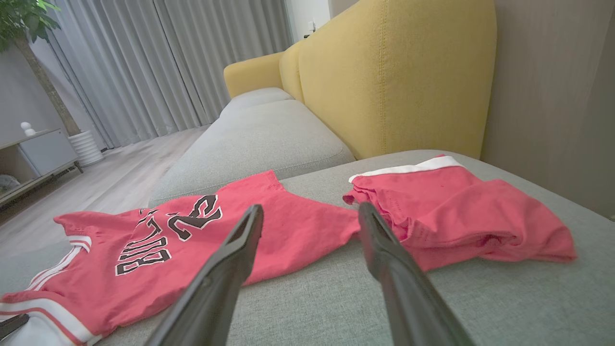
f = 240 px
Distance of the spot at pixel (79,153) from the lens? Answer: 250.2cm
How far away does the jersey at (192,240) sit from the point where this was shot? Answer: 28.8cm
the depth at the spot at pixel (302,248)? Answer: 22.5cm
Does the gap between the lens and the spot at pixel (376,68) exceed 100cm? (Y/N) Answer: N
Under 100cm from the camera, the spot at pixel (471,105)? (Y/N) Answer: Y
